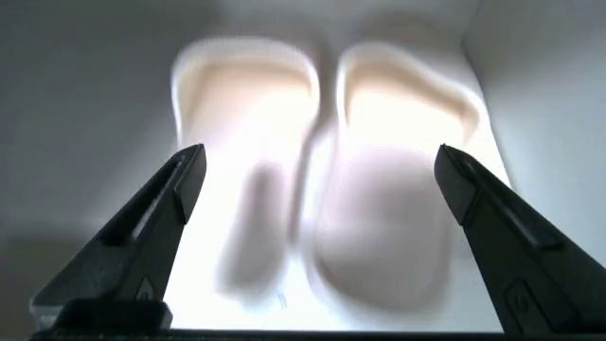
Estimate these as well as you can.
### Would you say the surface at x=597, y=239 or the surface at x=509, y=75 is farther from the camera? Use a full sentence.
Depth comparison of the surface at x=597, y=239 and the surface at x=509, y=75: the farther is the surface at x=509, y=75.

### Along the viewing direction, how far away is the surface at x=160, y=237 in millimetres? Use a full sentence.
The surface at x=160, y=237 lies at roughly 86 millimeters from the camera.

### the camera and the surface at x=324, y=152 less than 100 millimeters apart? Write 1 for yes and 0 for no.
0

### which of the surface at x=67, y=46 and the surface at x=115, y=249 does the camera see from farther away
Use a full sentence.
Of the surface at x=67, y=46 and the surface at x=115, y=249, the one sitting further away is the surface at x=67, y=46.

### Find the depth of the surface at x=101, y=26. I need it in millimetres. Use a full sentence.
The surface at x=101, y=26 sits 260 millimeters from the camera.

